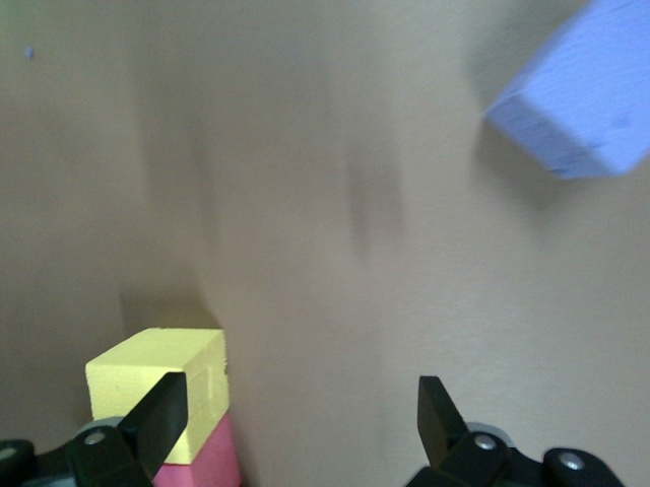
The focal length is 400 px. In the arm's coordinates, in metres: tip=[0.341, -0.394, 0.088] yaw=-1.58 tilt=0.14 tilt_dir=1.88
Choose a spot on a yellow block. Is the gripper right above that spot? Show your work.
Yellow block: pixel (123, 374)
Spot straight below the gripper: (331, 322)
Offset right in the image ≈ -0.104 m
Offset up in the image ≈ -0.009 m
Image right, in the arm's axes = (cos(yaw), sin(yaw)) = (cos(-1.58), sin(-1.58)) = (-0.009, -1.000)
Image up, in the arm's axes = (-sin(yaw), cos(yaw)) = (1.000, -0.009)
Move = offset right × image right + offset up × image up = -0.104 × (-0.009, -1.000) + (-0.009) × (1.000, -0.009) = (-0.008, 0.104) m
Target = tip + move = (0.341, -0.394) + (-0.008, 0.104) = (0.333, -0.290) m
Length of the move = √((-0.008)² + 0.104²) = 0.104 m
Lined up (within 0.02 m)? 0.104 ≥ 0.02, so no
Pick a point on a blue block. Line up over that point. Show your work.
Blue block: pixel (576, 106)
Spot straight below the gripper: (331, 322)
Offset right in the image ≈ 0.115 m
Offset up in the image ≈ 0.120 m
Image right, in the arm's axes = (cos(yaw), sin(yaw)) = (cos(-1.58), sin(-1.58)) = (-0.009, -1.000)
Image up, in the arm's axes = (-sin(yaw), cos(yaw)) = (1.000, -0.009)
Move = offset right × image right + offset up × image up = 0.115 × (-0.009, -1.000) + 0.120 × (1.000, -0.009) = (0.119, -0.116) m
Target = tip + move = (0.341, -0.394) + (0.119, -0.116) = (0.460, -0.510) m
Length of the move = √(0.119² + (-0.116)²) = 0.166 m
Lined up to begin with (within 0.02 m)? 0.166 ≥ 0.02, so no
